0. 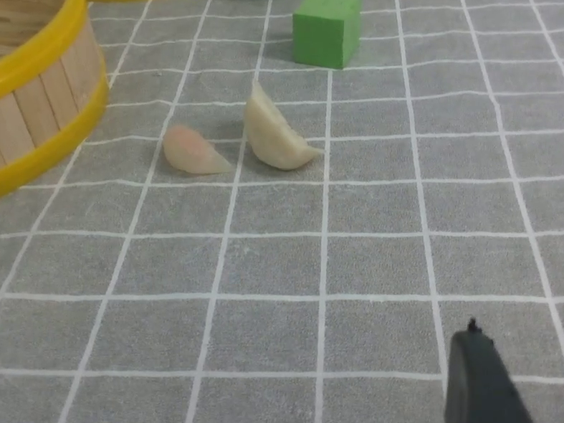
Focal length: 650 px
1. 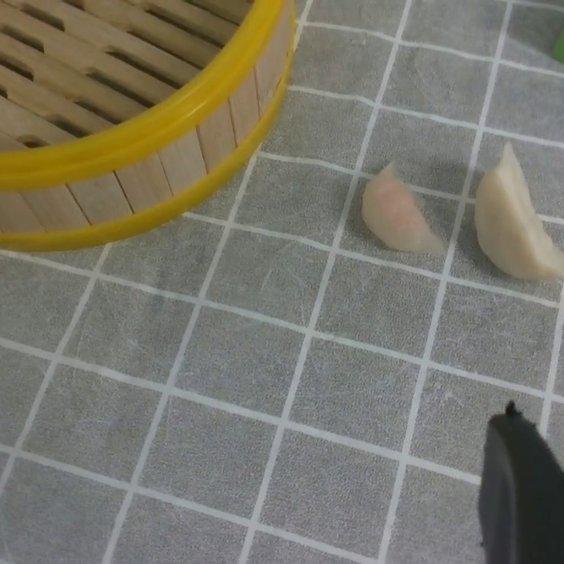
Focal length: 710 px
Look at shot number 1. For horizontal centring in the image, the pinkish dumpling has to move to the left.
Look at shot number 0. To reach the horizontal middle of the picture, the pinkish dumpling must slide right.
